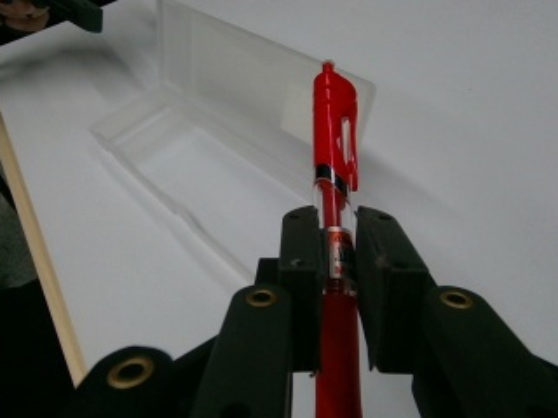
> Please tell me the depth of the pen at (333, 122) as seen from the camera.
11.1cm
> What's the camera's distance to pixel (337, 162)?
10.0cm
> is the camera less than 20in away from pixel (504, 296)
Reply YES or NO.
YES
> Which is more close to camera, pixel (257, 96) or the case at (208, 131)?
Pixel (257, 96)
